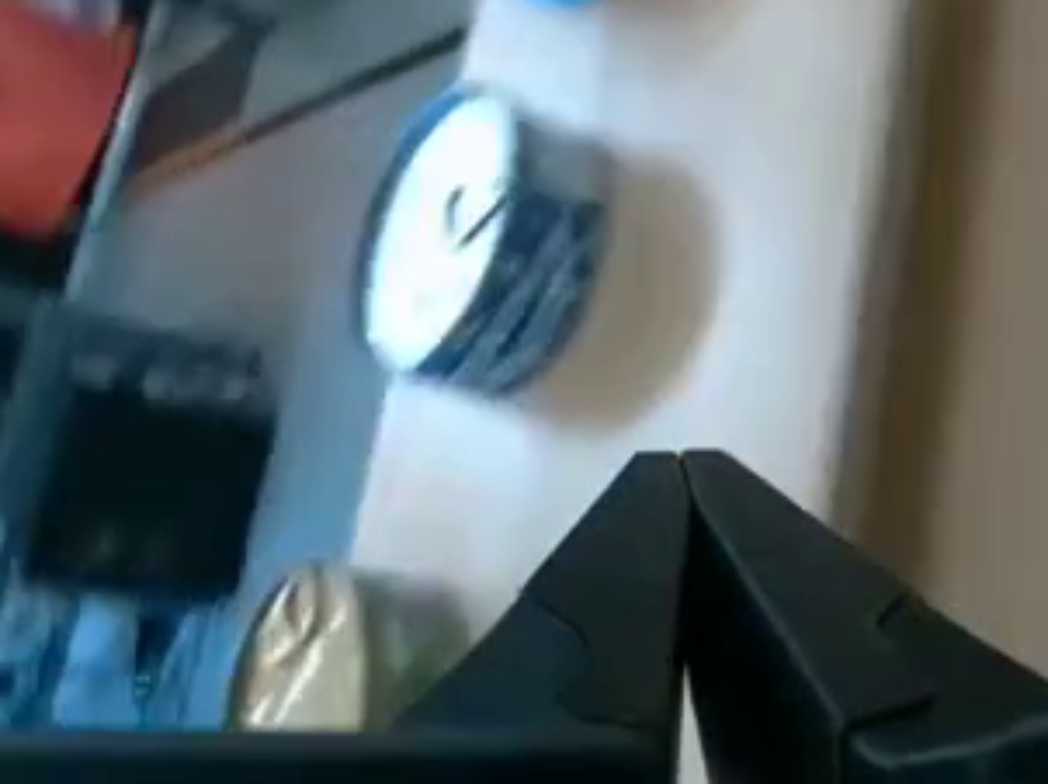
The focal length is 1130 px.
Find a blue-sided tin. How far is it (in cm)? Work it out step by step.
Position in the image: (491, 202)
Endpoints: (433, 375), (529, 118)
Size in the image = sqrt((529 - 433)^2 + (375 - 118)^2) = 274 px
True size: about 7.3 cm
Distance from the camera = focal length * true size / size in the image = 1130 * 7.3 / 274 = 30.1 cm
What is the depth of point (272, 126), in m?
3.560
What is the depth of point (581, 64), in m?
0.343
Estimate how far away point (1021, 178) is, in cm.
25.8
